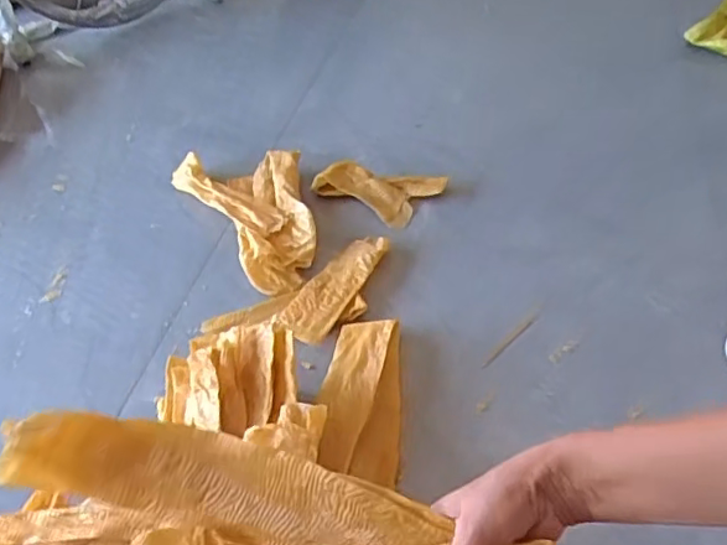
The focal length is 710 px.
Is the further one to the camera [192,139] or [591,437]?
[192,139]

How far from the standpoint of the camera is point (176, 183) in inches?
49.32

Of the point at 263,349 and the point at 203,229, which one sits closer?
the point at 263,349

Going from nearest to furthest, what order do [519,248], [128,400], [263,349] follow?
1. [263,349]
2. [128,400]
3. [519,248]

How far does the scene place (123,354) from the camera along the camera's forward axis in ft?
3.264

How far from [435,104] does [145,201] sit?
646 millimetres

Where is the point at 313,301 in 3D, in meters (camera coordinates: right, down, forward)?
(-0.070, 0.041, 0.993)

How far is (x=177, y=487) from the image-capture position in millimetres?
498

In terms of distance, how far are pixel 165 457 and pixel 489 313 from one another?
23.14 inches

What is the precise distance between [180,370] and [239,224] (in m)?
0.322

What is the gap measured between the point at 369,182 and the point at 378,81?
1.349ft

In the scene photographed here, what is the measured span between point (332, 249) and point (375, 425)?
38.3 cm

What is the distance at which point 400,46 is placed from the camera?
1.497 meters

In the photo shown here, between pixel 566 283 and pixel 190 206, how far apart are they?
0.647m

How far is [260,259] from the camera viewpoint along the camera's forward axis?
1.048 m

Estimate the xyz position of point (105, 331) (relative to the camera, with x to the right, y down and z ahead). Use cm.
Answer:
(-37.3, 8.5, 102.4)

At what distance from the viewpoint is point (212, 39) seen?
1780 mm

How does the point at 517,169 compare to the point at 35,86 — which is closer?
the point at 517,169

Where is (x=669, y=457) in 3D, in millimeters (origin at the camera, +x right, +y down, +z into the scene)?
(173, 105, 398)

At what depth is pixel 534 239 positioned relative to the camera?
1.075 meters

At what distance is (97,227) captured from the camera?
47.32 inches

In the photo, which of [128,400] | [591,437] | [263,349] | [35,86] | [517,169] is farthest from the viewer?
[35,86]

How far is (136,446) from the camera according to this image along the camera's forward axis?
488mm
